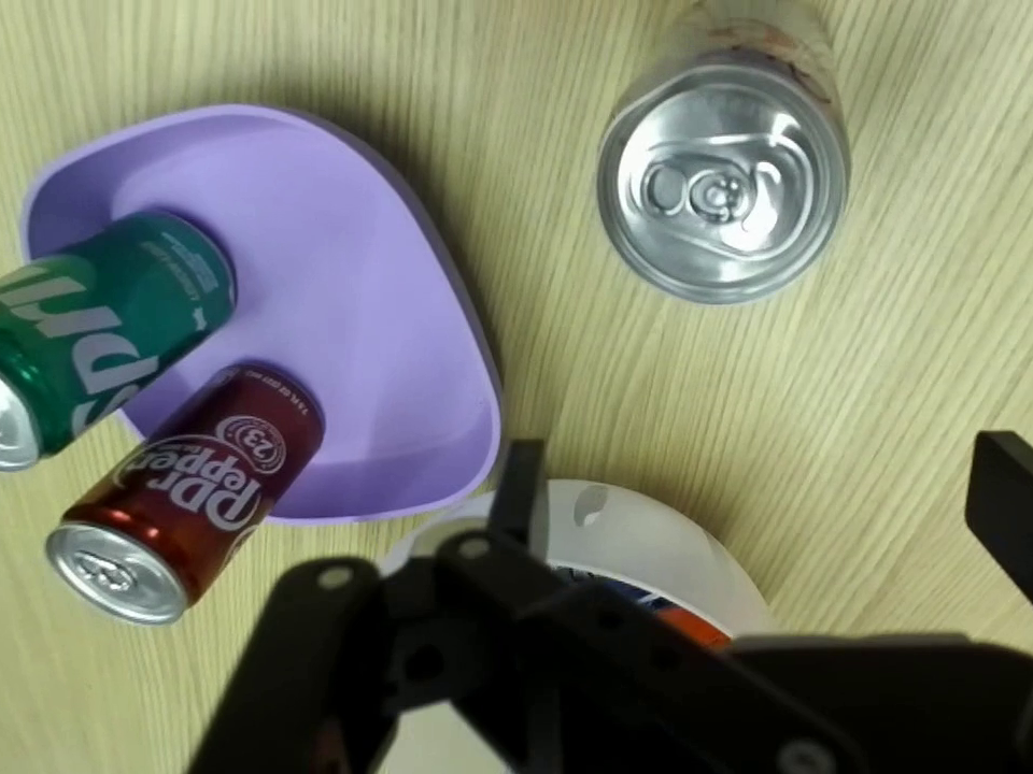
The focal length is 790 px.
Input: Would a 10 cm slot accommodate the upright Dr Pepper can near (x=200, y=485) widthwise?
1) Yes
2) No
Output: 1
